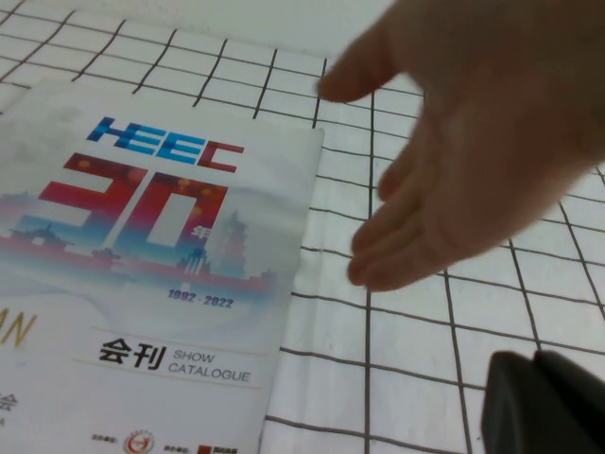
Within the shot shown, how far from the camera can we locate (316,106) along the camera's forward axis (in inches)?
19.42

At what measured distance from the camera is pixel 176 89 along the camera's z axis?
1.574 feet

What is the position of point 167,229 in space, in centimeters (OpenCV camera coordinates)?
(-7.8, -0.6, 33.6)

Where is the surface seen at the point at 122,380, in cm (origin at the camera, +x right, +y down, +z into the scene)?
(-7.9, 6.3, 25.8)

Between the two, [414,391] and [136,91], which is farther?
[136,91]

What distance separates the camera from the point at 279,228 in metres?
0.355

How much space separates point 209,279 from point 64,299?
0.237ft

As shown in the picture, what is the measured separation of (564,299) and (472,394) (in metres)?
0.108

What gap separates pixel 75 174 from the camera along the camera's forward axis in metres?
0.358

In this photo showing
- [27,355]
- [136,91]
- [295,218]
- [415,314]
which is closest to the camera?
[27,355]

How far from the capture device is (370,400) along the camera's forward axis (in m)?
0.276

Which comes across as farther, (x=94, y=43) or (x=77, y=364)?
(x=94, y=43)

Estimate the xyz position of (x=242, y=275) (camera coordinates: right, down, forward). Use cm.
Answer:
(-3.2, 2.0, 31.9)

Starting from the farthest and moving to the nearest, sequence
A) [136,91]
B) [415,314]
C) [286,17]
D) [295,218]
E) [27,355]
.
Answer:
1. [286,17]
2. [136,91]
3. [295,218]
4. [415,314]
5. [27,355]

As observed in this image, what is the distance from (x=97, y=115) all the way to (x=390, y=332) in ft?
0.849

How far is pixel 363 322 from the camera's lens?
1.026ft

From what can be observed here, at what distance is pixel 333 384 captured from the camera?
279 mm

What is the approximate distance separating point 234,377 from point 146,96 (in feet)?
0.921

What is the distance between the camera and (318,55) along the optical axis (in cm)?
57.0

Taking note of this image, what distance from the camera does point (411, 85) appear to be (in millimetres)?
552

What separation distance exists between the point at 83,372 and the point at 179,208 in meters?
0.124

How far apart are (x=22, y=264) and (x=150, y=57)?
0.277 m

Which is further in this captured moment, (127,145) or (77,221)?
(127,145)
